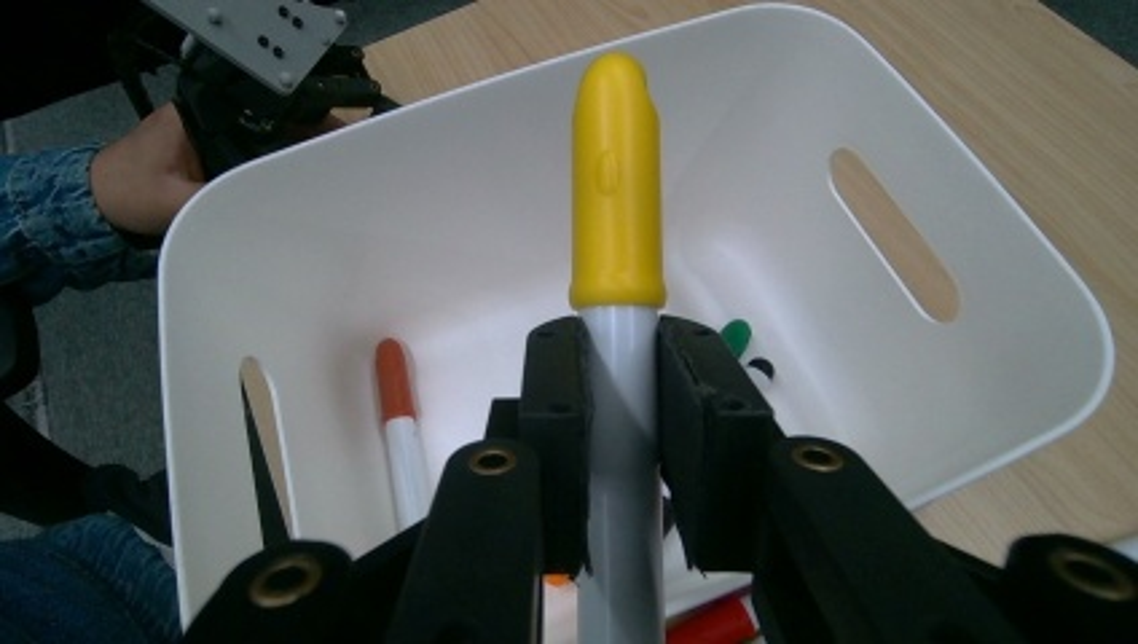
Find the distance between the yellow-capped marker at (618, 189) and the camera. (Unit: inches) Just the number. 3.9
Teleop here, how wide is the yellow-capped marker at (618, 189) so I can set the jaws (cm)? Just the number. 1.5
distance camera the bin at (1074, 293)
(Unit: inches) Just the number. 6.5
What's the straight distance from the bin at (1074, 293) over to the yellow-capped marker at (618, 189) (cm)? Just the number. 15.2
